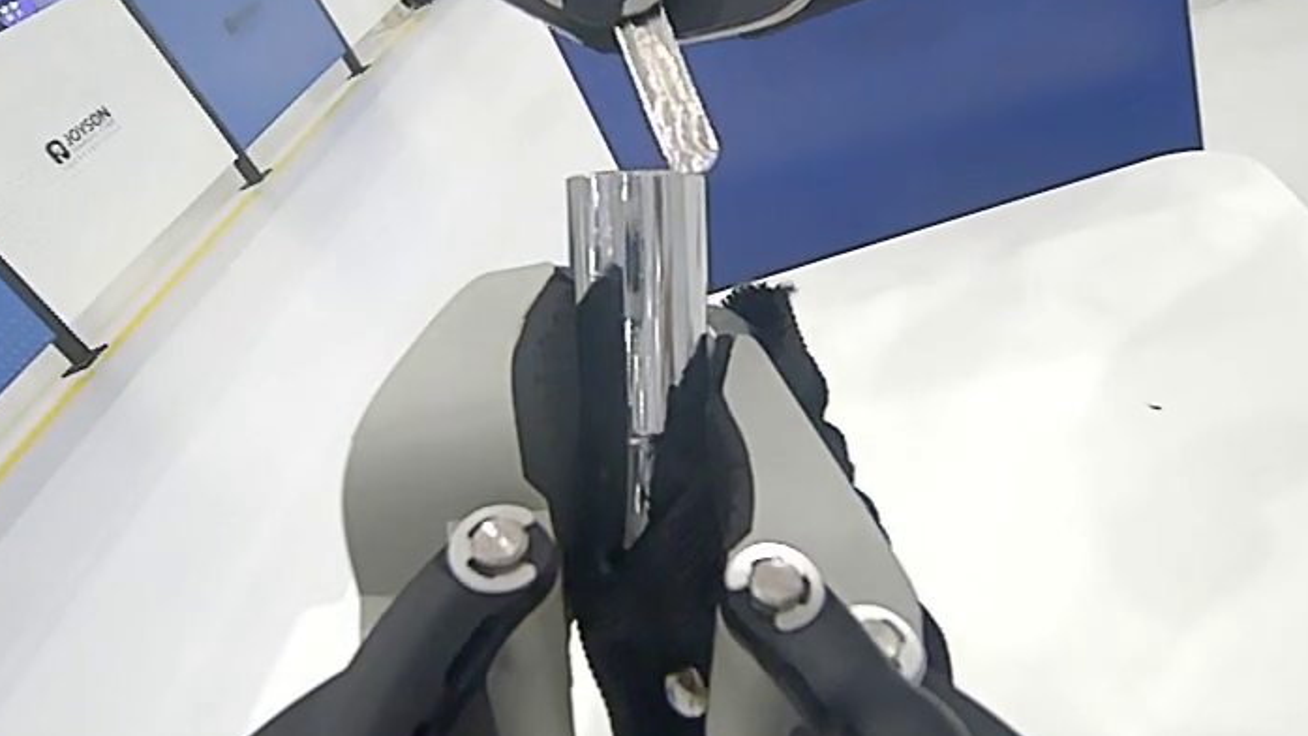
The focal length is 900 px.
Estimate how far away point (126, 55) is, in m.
3.833
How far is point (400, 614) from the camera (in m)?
0.083
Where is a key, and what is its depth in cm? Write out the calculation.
Pixel: (672, 100)
Opposite edges: (638, 25), (701, 173)
Size in the image = √((701 - 638)² + (173 - 25)²) = 161 px
Real size ≈ 2.3 cm
Depth = focal length × real size / size in the image = 900 × 2.3 / 161 = 12.9 cm
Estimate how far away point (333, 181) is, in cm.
383.0
